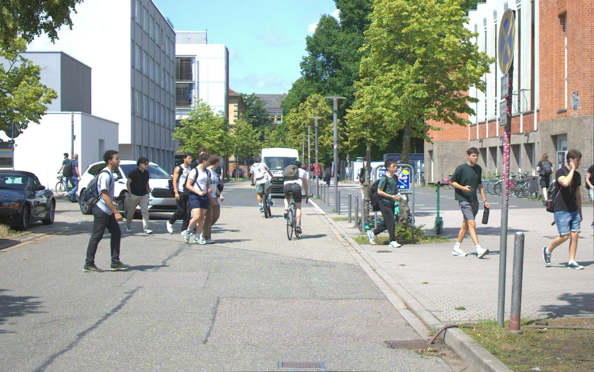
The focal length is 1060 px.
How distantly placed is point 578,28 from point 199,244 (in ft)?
74.0

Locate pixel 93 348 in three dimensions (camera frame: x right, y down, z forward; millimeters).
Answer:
(-1745, 1431, 9193)

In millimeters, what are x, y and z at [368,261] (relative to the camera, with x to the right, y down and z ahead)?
(1248, 1346, 18062)

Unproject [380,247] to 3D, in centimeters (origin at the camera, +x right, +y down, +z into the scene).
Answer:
(165, 126, 2054)

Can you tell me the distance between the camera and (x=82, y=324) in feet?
35.4

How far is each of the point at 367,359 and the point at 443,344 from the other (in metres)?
1.01

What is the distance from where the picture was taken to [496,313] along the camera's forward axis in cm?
1155

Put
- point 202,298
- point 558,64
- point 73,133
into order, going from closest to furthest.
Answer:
point 202,298 < point 558,64 < point 73,133

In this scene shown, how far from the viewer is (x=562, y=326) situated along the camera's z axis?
409 inches

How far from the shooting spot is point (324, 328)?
10.9 metres

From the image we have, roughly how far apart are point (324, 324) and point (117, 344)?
7.95ft

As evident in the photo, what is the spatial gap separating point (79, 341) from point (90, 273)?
581 centimetres

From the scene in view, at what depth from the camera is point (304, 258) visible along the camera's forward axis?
61.0ft

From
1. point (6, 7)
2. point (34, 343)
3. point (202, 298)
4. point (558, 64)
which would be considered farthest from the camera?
point (558, 64)

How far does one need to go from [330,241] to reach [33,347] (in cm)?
1369

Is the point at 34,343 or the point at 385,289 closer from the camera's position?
the point at 34,343

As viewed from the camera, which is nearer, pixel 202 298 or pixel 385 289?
pixel 202 298

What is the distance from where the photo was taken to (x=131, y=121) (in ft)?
262

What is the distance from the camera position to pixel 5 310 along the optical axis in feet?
38.0

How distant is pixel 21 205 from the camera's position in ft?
75.0

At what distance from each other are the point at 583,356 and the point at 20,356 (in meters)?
4.57

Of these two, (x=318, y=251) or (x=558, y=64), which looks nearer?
(x=318, y=251)

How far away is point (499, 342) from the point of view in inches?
353
